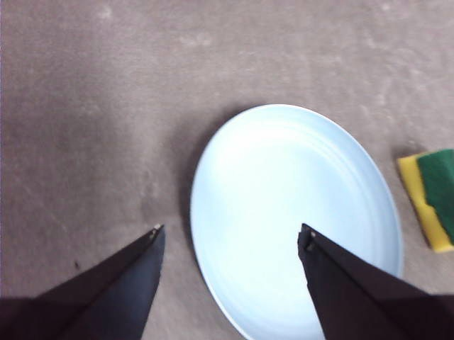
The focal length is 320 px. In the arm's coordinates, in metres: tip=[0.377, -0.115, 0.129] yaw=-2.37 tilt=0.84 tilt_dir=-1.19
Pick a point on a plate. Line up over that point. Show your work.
Plate: pixel (291, 220)
Where the gripper would land: (168, 266)
Error right in the image: about 0.103 m
Error up in the image: about 0.043 m
Image right, in the arm's axes = (cos(yaw), sin(yaw)) = (cos(-2.37), sin(-2.37)) = (-0.717, -0.697)
Image up, in the arm's axes = (-sin(yaw), cos(yaw)) = (0.697, -0.717)
Move = error right * image right + error up * image up = 0.103 * (-0.717, -0.697) + 0.043 * (0.697, -0.717) = (-0.044, -0.103) m
New position = tip + move = (0.377, -0.115) + (-0.044, -0.103) = (0.333, -0.218) m
Length of the move = sqrt((-0.044)^2 + (-0.103)^2) = 0.112 m
Lined up to begin with (within 0.02 m)? 0.112 >= 0.02, so no
